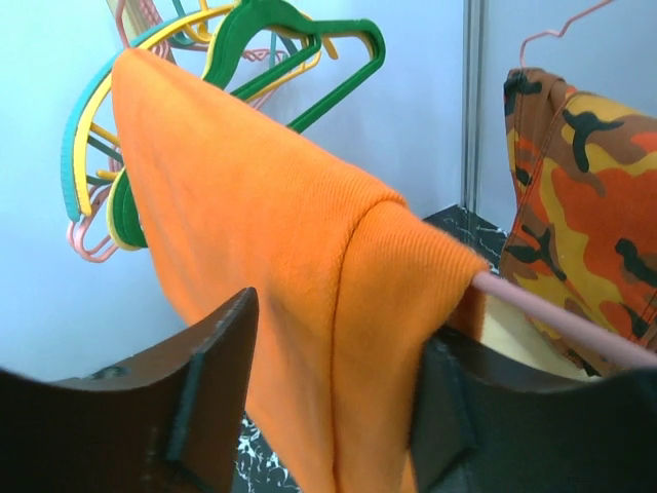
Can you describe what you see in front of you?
A bright orange item is draped over a pink bar close to my gripper, with a bunch of green, yellow, blue and pink hangers behind it on the left. On the right, something with an orange, yellow and brown camouflage pattern hangs from a pink hanger. Pale bluish walls are in the background.
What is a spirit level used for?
It is used to check whether a surface is perfectly horizontal or vertical.
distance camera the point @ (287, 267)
133 millimeters
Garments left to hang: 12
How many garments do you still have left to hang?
12 garments
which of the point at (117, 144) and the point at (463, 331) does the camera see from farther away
the point at (117, 144)
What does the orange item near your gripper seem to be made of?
Ribbed knit fabric
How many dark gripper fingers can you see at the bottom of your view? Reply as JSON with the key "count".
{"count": 2}
